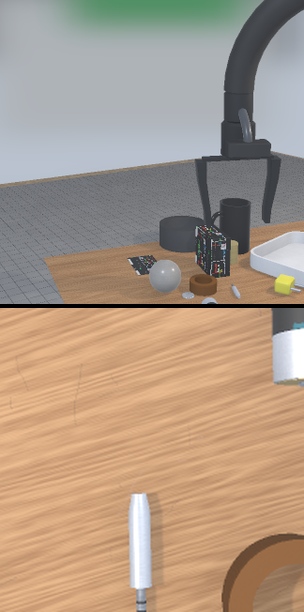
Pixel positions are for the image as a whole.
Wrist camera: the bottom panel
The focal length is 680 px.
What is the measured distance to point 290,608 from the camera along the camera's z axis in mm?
253

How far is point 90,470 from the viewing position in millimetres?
251

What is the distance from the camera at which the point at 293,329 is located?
0.229 meters

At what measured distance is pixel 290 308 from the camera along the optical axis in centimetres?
23.0
